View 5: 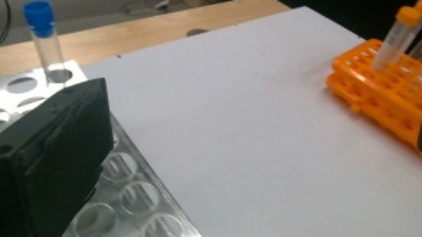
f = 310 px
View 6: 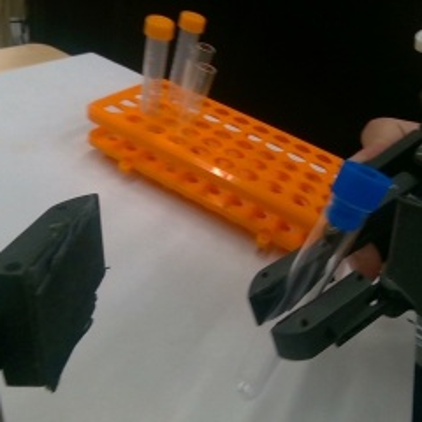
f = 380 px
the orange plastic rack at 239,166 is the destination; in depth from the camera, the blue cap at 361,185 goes farther
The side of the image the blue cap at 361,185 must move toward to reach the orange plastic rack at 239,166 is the left.
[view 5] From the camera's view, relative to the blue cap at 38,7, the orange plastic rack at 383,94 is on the right.
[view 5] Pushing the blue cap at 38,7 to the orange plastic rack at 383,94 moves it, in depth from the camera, farther
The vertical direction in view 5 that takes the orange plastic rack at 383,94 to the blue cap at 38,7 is up.
